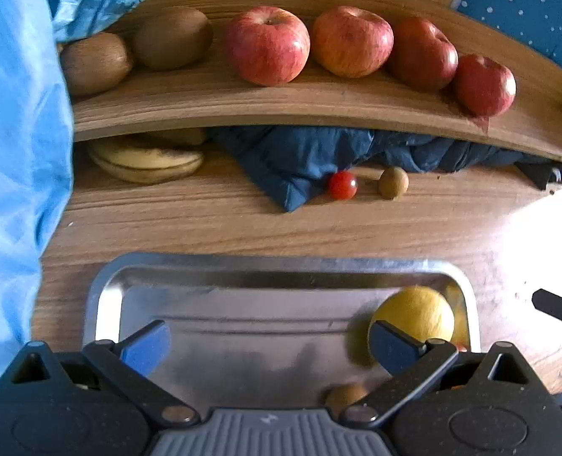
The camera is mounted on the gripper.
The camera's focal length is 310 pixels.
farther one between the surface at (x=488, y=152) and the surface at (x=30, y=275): surface at (x=488, y=152)
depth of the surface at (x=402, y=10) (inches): 9
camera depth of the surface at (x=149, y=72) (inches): 8
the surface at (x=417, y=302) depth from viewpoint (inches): 7
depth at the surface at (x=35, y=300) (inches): 7
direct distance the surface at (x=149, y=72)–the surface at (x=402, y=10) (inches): 9
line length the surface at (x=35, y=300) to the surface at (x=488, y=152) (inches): 18
